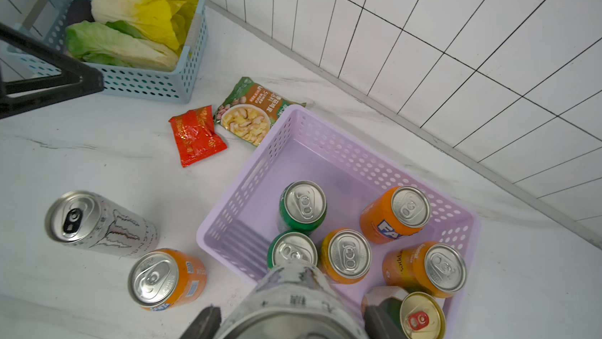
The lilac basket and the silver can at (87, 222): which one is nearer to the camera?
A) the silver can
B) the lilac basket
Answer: A)
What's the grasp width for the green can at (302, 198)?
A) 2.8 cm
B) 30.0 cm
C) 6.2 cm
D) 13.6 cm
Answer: C)
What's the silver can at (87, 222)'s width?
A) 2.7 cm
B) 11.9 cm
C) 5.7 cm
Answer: C)
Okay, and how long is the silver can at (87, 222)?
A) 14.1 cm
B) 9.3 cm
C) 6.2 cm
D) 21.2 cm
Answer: A)
